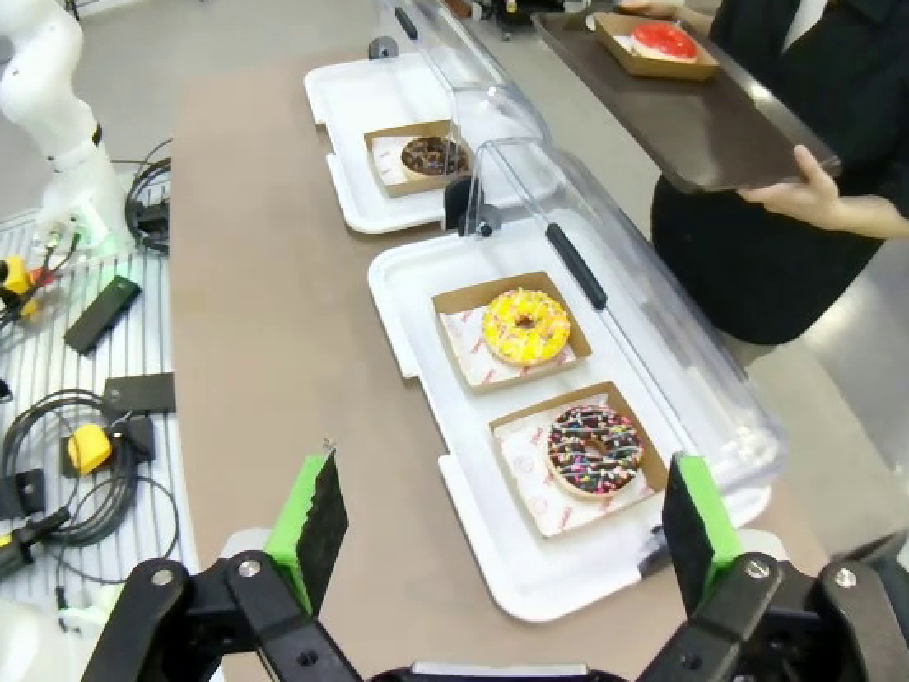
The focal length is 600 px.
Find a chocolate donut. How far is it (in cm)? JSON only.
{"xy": [593, 442], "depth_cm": 55.1}
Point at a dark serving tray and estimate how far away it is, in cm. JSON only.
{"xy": [722, 134], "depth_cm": 62.7}
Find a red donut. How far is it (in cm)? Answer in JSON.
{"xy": [659, 40], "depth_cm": 71.6}
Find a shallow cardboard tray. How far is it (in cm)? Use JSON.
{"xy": [476, 295], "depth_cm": 68.4}
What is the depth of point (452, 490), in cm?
53.1
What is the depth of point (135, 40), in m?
3.084
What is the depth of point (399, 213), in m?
0.780
